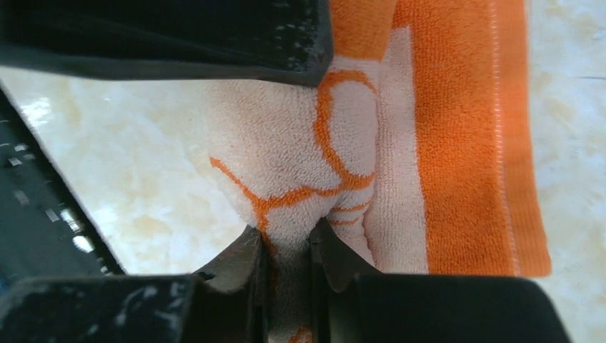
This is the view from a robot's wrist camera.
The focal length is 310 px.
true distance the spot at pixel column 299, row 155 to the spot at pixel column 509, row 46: 12 centimeters.
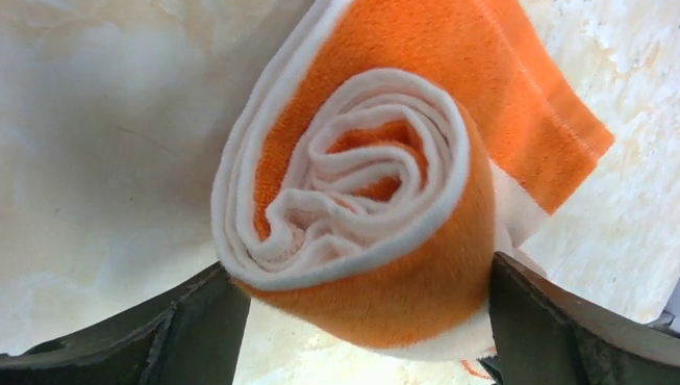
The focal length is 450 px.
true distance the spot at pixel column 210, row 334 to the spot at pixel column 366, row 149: 6 centimeters.
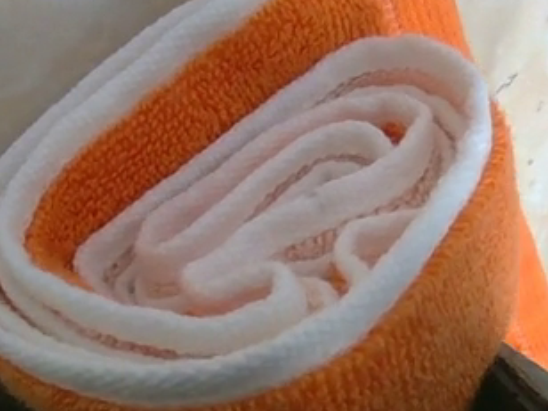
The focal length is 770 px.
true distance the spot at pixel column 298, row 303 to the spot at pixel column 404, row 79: 4 centimeters.
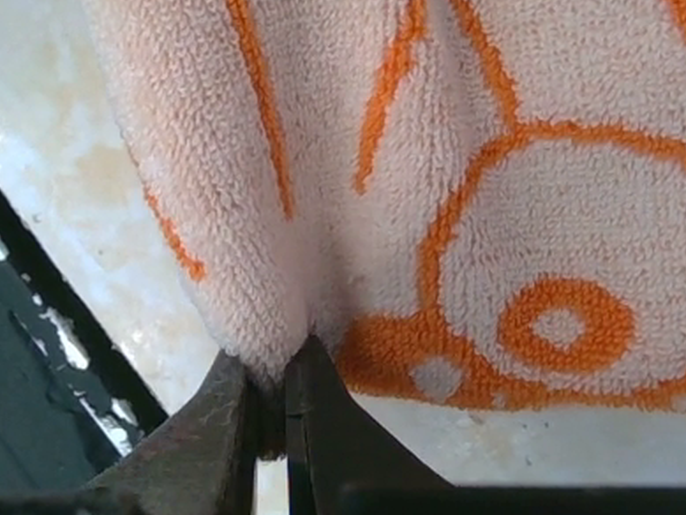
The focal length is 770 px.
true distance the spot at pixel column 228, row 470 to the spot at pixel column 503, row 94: 8 centimeters.
